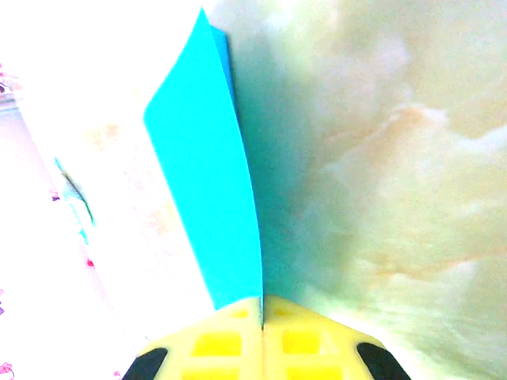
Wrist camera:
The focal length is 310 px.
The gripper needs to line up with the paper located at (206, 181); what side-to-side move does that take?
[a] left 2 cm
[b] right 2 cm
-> a
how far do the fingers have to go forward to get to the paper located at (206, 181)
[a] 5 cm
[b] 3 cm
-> a
